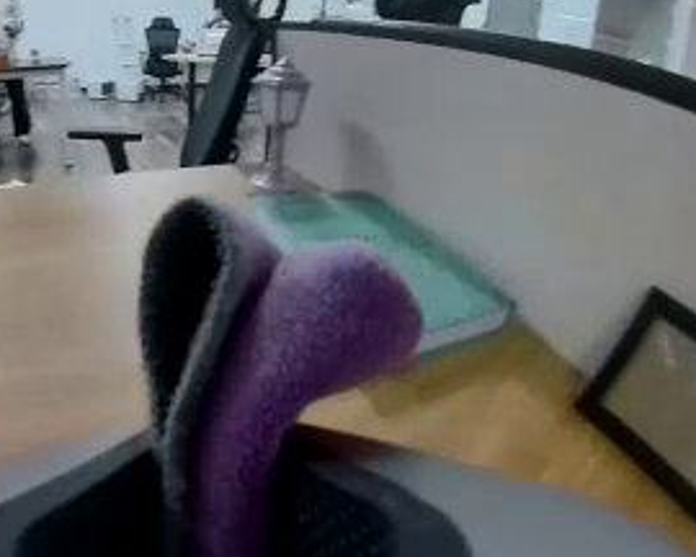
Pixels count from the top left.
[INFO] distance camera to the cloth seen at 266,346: 8.2 cm
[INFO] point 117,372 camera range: 23.8 cm
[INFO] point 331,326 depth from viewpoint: 8.6 cm
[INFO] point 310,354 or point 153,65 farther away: point 153,65
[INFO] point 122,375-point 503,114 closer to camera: point 122,375
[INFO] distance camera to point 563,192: 34.5 cm
